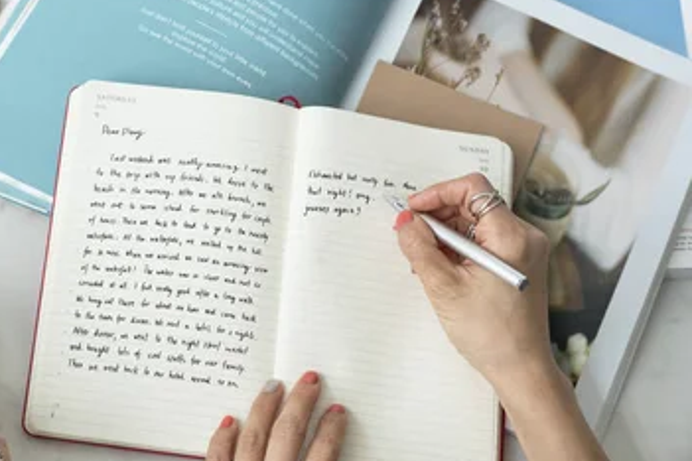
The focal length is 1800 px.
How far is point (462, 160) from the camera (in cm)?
110.1
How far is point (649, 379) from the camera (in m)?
1.107
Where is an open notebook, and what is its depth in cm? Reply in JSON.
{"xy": [253, 280], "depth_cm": 106.5}
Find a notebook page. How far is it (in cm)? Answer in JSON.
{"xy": [381, 302], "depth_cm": 107.0}
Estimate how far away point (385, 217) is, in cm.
108.2
